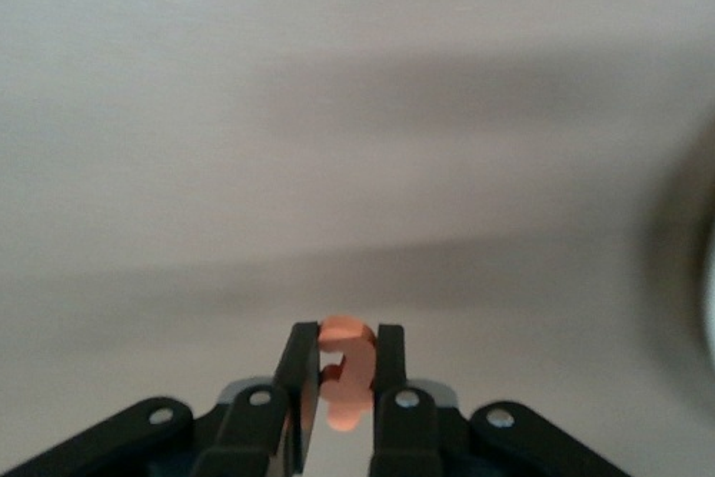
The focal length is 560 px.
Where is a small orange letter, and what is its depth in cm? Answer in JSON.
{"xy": [342, 373], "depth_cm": 15.3}
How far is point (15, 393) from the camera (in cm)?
25.0
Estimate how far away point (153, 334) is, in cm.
24.6
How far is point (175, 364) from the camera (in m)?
0.25
